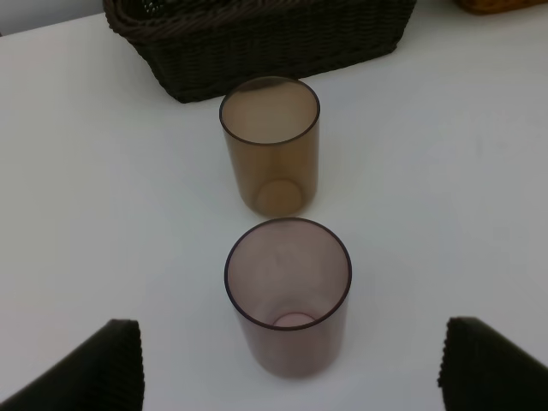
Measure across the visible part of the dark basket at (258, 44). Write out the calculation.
Real span: about 25.3 cm
Opposite edges: (137, 51), (392, 51)
Apparent span = 392 - 137 = 255 px
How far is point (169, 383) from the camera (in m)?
0.346
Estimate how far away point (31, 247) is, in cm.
41.1
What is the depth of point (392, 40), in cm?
52.0
